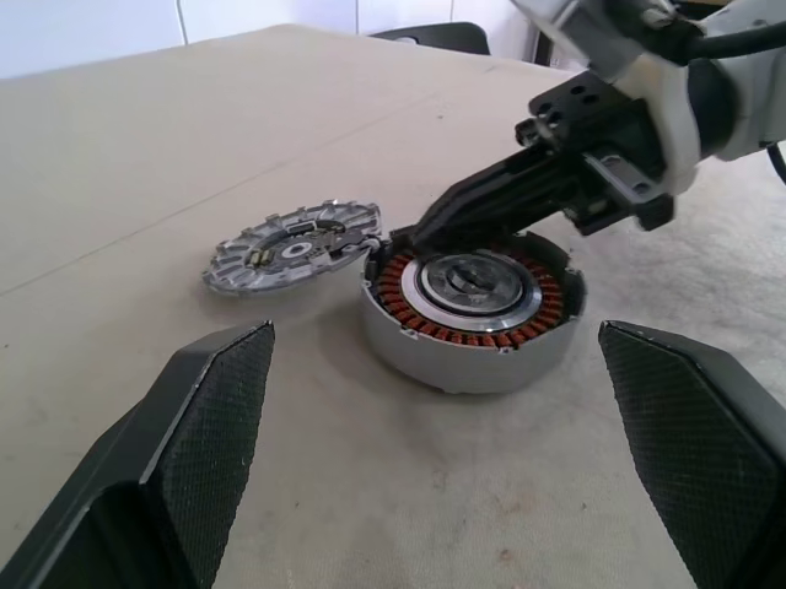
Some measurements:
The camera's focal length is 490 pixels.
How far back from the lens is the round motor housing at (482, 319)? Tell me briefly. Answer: It's 17.9 cm away.
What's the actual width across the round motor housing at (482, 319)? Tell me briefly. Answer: I'd put it at 8.3 cm.
